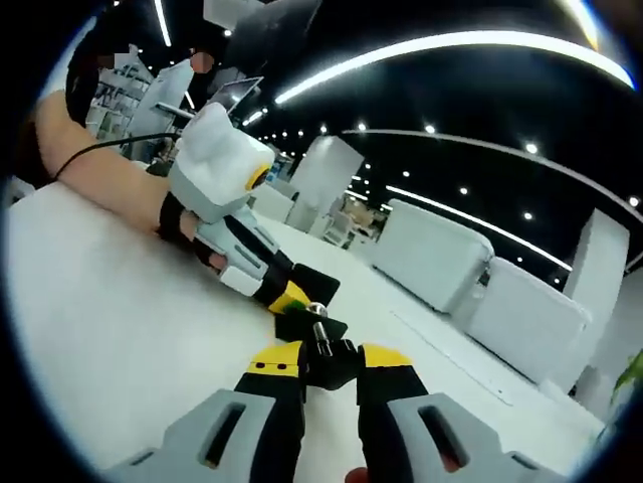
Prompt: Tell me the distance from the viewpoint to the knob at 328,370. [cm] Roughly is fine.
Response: 10cm

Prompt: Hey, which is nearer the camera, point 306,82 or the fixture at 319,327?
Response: the fixture at 319,327

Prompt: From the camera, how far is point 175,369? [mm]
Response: 74mm

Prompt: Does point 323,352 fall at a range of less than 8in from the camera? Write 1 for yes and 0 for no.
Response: 1

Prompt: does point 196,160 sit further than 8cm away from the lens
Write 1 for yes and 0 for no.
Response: 1

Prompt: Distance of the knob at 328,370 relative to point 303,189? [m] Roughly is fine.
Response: 4.37m

